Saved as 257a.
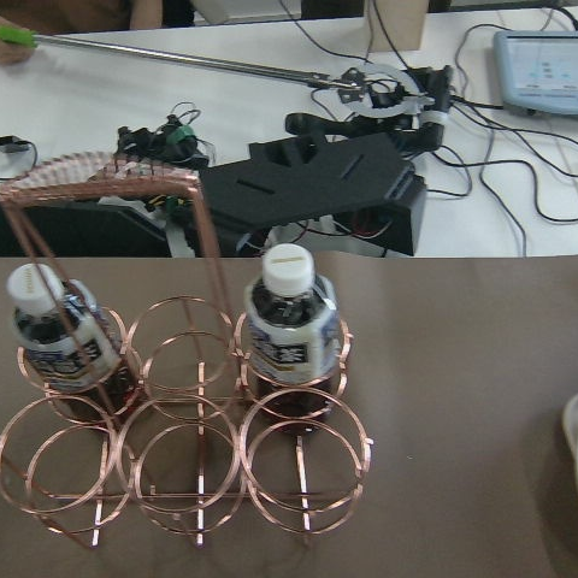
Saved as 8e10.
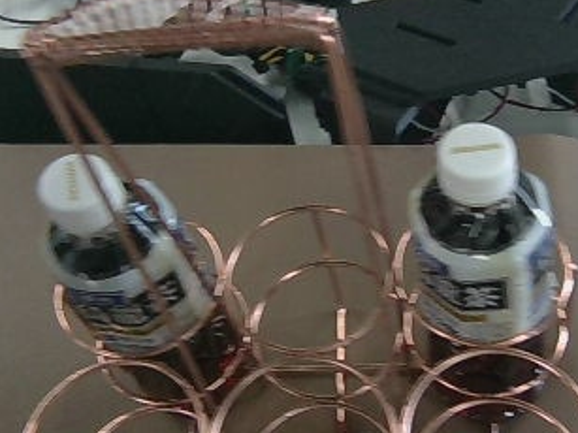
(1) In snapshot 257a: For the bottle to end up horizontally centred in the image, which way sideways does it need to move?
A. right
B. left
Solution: A
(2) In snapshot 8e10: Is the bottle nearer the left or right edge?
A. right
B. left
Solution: B
